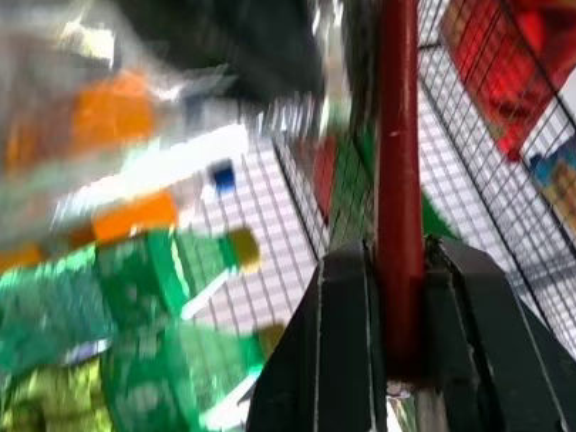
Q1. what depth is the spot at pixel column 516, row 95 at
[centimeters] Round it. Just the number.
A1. 33

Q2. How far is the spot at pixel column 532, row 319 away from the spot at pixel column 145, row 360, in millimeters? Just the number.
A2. 250

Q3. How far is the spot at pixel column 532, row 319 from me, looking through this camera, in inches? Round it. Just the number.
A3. 3

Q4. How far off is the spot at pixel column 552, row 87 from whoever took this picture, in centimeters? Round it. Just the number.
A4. 29

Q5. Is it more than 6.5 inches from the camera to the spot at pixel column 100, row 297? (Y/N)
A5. Y

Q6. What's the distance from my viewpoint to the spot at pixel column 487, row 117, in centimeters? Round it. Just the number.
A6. 37

